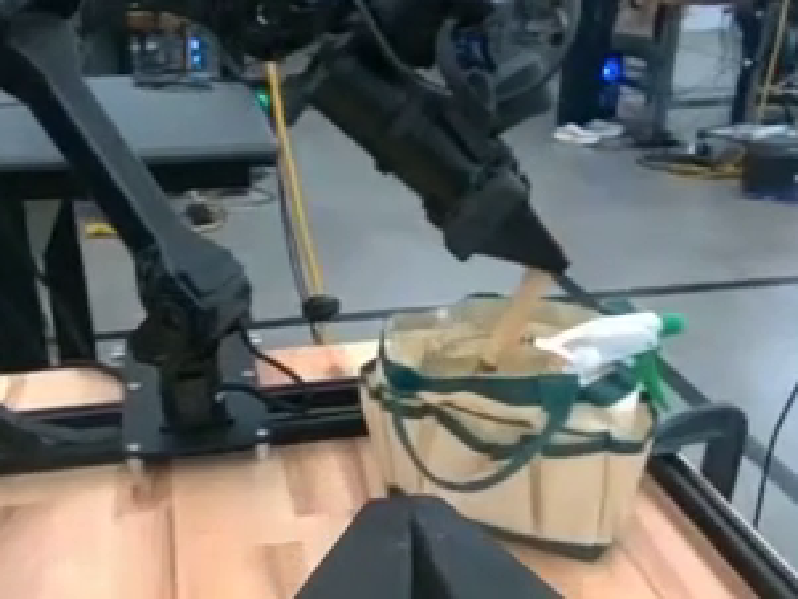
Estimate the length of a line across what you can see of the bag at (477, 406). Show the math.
True size ≈ 19.7 cm
Edge pixels: (372, 364), (643, 472)
Size in pixels = √((643 − 372)² + (472 − 364)²) = 292 px
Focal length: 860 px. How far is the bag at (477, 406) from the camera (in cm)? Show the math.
Depth = focal length × true size / size in pixels = 860 × 19.7 / 292 = 58.0 cm
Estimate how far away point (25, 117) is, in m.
1.29
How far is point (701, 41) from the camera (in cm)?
518.4
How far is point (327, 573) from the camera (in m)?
0.08
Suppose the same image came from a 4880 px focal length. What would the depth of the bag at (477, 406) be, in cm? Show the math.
Depth = focal length × true size / size in pixels = 4880 × 19.7 / 292 = 329.2 cm
